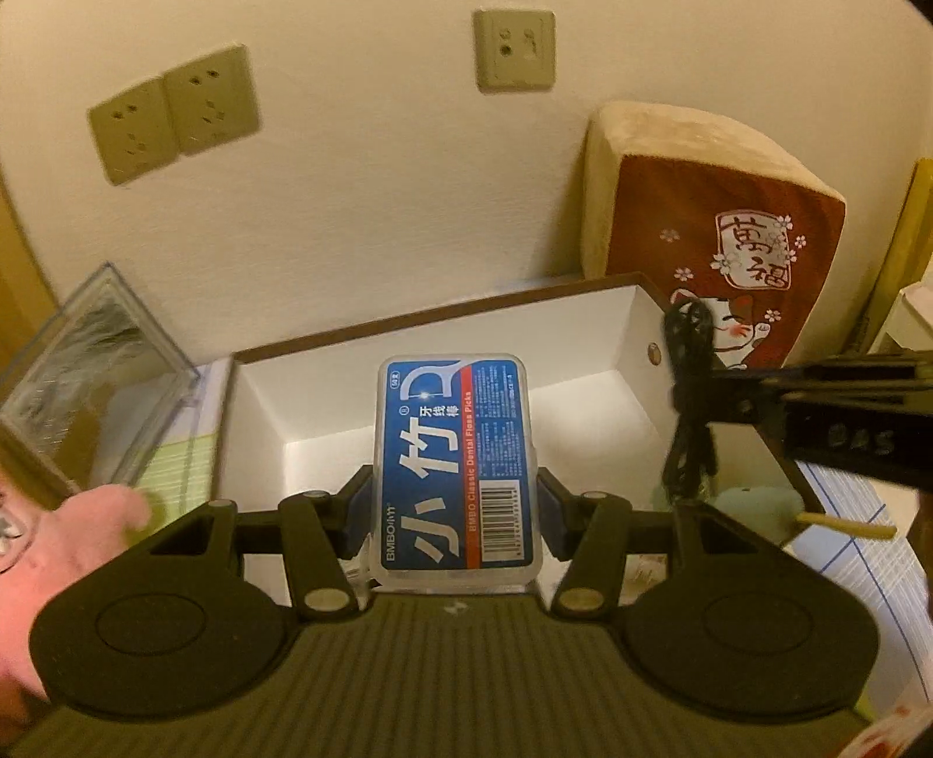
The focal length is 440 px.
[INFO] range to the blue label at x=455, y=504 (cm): 13
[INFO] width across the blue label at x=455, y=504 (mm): 46
